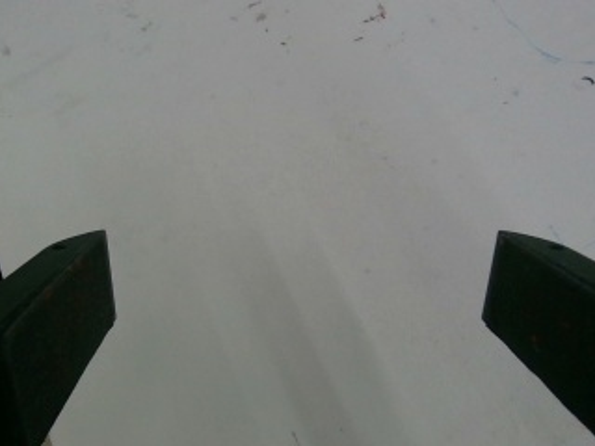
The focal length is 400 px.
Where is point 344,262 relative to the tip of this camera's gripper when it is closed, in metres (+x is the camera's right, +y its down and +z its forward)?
(0.024, 0.010, 0.081)

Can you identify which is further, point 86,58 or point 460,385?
point 86,58

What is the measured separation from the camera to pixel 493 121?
21.1 centimetres

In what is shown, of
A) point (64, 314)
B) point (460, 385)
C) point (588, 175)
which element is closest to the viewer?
point (64, 314)

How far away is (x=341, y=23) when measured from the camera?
22.6 centimetres

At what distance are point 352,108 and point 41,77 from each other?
0.589 feet

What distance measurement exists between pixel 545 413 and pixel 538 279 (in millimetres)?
126

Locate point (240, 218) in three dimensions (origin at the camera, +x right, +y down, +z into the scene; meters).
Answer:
(-0.028, -0.002, 0.199)

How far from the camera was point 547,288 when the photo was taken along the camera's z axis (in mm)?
85

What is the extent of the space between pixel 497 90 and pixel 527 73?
0.060ft

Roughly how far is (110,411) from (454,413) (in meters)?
0.152

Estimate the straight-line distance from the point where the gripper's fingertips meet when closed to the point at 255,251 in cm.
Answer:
8.4

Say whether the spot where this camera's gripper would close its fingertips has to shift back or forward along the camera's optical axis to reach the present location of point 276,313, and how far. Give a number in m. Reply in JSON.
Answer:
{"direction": "forward", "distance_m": 0.075}

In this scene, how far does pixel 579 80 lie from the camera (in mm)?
218

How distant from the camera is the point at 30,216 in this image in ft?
0.657

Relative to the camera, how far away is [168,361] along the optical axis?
18.2cm

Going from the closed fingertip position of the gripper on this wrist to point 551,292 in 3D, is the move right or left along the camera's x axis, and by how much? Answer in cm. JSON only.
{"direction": "right", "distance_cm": 5.2}

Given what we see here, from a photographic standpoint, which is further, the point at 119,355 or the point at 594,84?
the point at 594,84

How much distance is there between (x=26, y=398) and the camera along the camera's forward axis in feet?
0.191

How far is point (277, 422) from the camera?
6.91 inches

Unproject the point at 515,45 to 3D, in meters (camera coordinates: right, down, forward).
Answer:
(0.114, -0.093, 0.223)

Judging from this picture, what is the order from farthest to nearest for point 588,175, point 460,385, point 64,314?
point 588,175, point 460,385, point 64,314

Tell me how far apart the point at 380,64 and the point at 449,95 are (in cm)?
3.9

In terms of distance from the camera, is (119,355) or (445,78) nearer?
(119,355)

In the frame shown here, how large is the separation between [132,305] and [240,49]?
14.9 centimetres

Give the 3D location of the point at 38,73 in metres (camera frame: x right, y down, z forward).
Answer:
(-0.152, -0.088, 0.222)

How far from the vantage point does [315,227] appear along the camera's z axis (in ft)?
0.649
